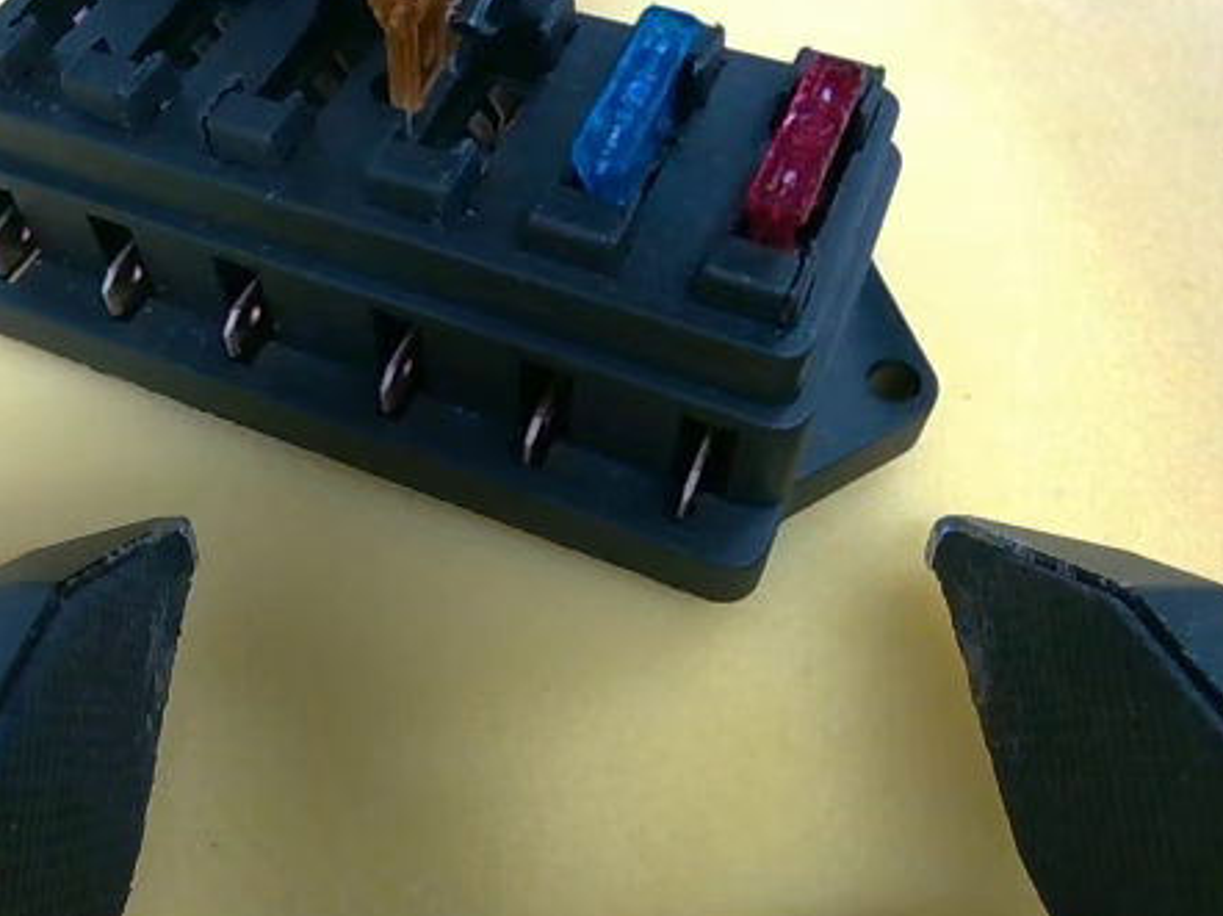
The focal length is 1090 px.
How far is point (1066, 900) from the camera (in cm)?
7.9
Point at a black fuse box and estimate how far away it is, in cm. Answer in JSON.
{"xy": [214, 214], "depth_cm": 11.1}
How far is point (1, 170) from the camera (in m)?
0.12
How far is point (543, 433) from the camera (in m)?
0.11
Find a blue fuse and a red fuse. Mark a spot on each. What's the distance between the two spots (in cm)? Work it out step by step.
Blue fuse: at (623, 131), depth: about 9.7 cm
Red fuse: at (784, 192), depth: about 9.4 cm
Offset in the image plane: about 1.5 cm
Depth offset = 9.7 - 9.4 = 0.3 cm
Straight-line distance = sqrt(offset in the image plane^2 + depth offset^2) = sqrt(1.5^2 + 0.3^2) = 1.5 cm
